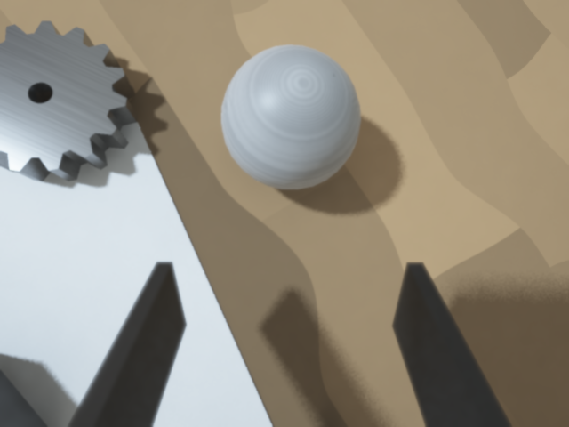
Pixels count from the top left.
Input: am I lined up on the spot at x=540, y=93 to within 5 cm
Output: No
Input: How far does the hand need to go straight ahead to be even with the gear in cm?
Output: Approx. 4.9 cm
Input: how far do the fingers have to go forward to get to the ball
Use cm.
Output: Approx. 2.6 cm
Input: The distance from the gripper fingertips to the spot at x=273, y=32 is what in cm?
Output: Approx. 10.7 cm
